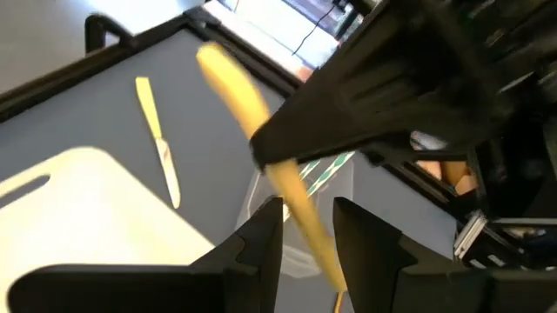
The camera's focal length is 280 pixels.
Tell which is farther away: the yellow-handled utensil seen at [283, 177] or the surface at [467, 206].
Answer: surface at [467, 206]
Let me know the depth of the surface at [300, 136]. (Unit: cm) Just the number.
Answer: 10.3
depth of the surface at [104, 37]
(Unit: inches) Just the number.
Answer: 17.7
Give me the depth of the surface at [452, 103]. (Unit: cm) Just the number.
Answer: 9.3
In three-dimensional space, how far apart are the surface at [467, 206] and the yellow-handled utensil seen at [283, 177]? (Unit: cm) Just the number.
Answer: 67.0
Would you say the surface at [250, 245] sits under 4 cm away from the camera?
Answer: No.
